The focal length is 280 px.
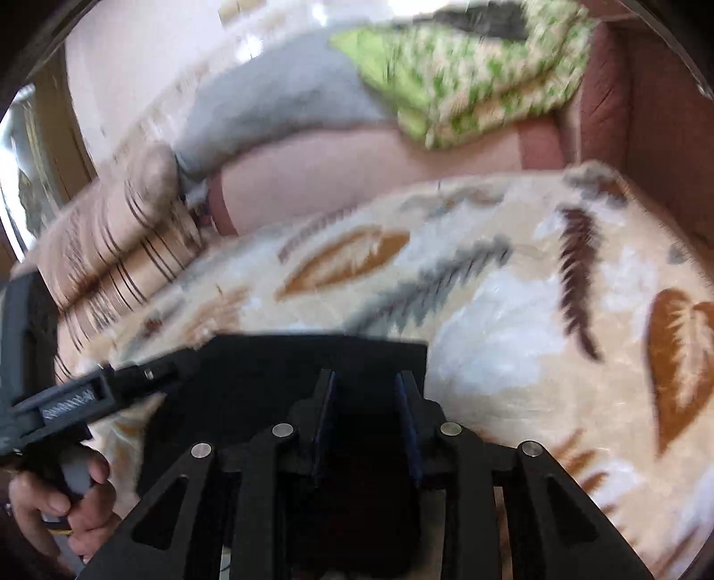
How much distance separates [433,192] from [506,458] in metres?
0.412

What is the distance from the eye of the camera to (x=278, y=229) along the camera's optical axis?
1.617 feet

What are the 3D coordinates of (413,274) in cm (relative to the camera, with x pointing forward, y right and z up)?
(25.8, 4.7, 3.1)

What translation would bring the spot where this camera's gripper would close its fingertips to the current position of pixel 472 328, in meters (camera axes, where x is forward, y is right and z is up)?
(0.034, 0.067, 0.023)

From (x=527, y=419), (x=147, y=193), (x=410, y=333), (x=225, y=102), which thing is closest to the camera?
(x=527, y=419)

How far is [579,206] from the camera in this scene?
0.833 feet

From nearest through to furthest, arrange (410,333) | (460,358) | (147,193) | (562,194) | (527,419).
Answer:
(527,419), (460,358), (410,333), (562,194), (147,193)

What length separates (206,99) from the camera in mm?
489

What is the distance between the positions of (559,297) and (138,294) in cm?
64.9

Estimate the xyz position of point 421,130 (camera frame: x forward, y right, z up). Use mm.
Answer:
(362, 91, 280)

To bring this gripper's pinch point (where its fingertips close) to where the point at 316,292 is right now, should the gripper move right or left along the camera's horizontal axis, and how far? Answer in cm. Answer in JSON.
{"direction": "left", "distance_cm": 5.1}

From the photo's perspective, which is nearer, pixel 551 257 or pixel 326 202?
pixel 551 257

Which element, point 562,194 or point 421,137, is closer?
point 562,194

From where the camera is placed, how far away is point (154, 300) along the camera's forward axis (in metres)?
0.424

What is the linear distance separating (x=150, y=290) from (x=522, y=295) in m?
0.602

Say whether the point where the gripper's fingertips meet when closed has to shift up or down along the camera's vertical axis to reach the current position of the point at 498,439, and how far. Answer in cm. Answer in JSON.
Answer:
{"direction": "down", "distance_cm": 2.2}

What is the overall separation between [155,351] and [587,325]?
1.522ft

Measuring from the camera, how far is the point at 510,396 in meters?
0.112

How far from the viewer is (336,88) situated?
374 mm

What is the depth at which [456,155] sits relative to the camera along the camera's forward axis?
400 millimetres

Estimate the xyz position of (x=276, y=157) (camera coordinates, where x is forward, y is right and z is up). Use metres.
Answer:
(0.488, -0.181, 0.310)

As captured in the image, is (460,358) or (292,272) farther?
(292,272)

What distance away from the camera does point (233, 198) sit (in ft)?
1.819

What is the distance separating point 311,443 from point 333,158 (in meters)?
0.503

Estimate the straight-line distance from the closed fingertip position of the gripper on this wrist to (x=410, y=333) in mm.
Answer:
85

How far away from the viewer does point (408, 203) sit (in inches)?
15.52

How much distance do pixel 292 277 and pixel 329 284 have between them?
0.062 meters
